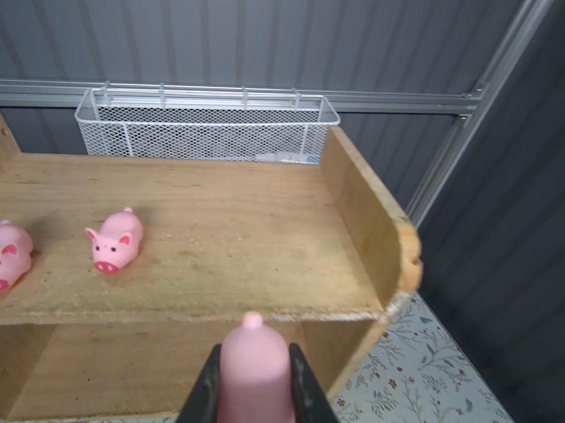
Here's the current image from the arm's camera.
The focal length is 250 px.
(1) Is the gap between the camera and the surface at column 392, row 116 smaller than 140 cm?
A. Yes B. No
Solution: A
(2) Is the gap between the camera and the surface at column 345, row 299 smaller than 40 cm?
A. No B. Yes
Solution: B
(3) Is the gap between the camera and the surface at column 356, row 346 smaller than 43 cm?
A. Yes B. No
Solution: A
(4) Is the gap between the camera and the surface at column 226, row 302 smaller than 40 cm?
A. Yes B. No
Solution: A
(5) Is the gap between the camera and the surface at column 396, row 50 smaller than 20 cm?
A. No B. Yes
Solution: A
